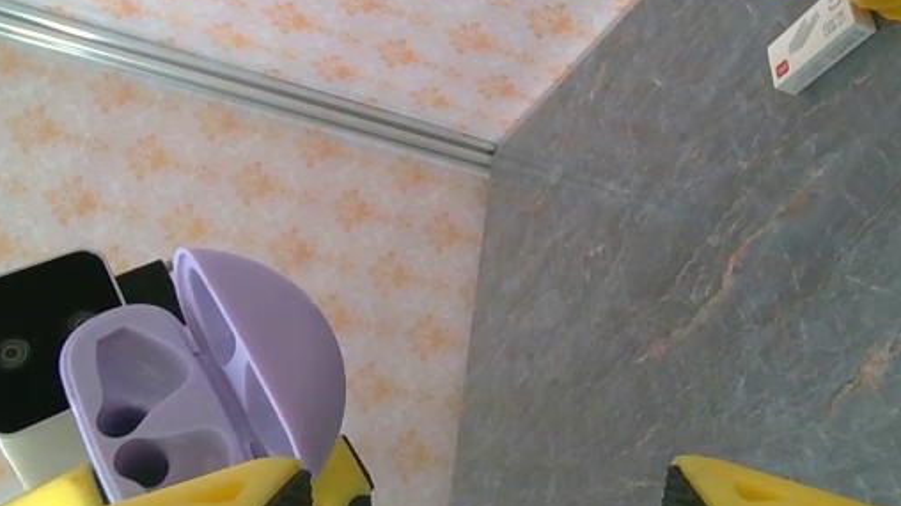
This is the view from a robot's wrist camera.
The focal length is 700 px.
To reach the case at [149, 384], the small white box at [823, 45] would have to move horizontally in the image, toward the left.
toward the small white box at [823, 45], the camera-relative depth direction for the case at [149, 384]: farther
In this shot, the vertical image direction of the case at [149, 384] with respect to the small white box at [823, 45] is down.
